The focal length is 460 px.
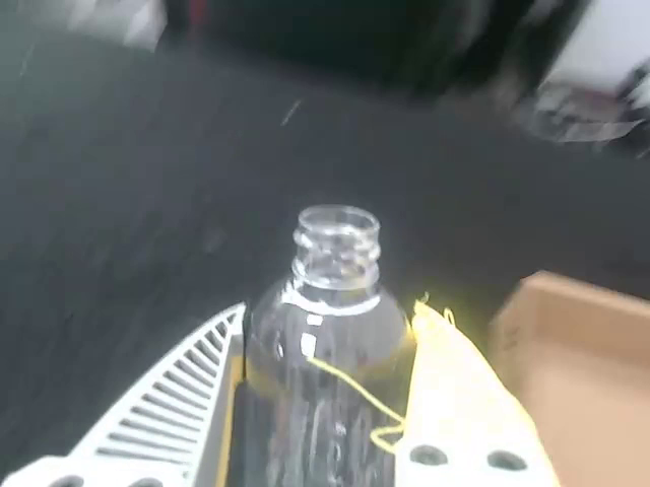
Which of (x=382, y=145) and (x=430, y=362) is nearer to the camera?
(x=430, y=362)

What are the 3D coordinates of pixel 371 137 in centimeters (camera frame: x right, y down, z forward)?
(5.1, -8.8, 40.6)

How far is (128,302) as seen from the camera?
0.973ft

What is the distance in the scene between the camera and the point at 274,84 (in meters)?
0.44

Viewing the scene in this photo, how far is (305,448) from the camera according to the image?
0.368 ft

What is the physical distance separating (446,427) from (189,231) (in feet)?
0.91

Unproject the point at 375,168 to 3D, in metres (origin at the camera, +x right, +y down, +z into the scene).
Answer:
(0.052, -0.057, 0.384)

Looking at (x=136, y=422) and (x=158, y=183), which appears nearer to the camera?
(x=136, y=422)

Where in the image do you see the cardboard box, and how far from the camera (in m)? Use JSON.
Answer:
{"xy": [579, 346], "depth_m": 0.285}

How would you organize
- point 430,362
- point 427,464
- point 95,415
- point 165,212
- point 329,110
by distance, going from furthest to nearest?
1. point 329,110
2. point 165,212
3. point 95,415
4. point 430,362
5. point 427,464

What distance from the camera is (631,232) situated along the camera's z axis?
364mm

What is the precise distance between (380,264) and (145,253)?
6.45 inches

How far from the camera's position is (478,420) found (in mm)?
84

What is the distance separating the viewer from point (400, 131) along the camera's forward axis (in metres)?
0.41

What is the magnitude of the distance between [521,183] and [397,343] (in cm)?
32.2

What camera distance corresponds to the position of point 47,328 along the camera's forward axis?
282mm

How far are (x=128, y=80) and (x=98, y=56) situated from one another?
53 mm

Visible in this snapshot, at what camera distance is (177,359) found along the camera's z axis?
10.0cm
